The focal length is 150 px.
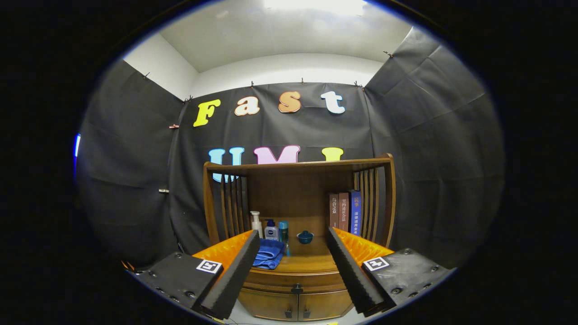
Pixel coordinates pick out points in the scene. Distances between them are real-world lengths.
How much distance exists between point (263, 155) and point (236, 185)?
1.793 feet

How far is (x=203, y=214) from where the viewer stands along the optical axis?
104.9 centimetres

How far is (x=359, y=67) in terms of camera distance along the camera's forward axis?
1.535 metres

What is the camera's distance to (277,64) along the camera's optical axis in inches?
62.96

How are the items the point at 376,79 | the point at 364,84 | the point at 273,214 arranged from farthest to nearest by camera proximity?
the point at 364,84
the point at 376,79
the point at 273,214

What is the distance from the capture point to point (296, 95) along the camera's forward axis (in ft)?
4.215

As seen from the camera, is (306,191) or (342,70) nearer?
(306,191)

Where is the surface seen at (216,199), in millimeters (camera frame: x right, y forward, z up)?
(-576, 1009, -270)

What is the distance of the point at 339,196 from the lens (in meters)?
0.527

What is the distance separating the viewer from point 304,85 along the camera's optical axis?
1.339m

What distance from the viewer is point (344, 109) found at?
122.2 centimetres

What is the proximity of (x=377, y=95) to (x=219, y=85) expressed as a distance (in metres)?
1.963

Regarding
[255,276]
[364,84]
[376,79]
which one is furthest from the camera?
[364,84]

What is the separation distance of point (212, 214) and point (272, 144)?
842 millimetres

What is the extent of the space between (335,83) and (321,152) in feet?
3.335

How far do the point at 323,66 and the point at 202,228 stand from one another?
8.504 ft

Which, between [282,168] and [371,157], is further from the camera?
[371,157]

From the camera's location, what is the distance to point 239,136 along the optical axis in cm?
115.2

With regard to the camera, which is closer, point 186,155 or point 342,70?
point 186,155

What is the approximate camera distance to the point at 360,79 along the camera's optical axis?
142.4 cm

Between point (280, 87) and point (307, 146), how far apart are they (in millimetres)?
848

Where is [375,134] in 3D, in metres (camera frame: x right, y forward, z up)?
(0.729, 1.110, 0.342)

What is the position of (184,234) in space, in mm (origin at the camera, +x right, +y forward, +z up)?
(-1000, 961, -708)
